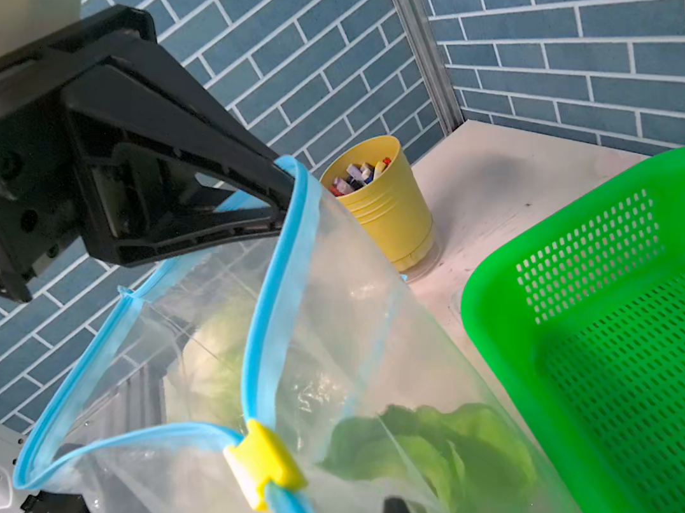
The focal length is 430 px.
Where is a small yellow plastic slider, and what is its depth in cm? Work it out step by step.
Pixel: (260, 458)
Opposite edges: (236, 478), (286, 448)
Size in pixels = √((286 − 236)² + (478 − 448)²) = 58 px
True size ≈ 1.2 cm
Distance from the camera = focal length × true size ÷ size in pixels = 430 × 1.2 ÷ 58 = 8.9 cm
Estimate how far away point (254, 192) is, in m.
0.14
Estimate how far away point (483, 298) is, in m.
0.39
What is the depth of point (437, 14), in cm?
71.0
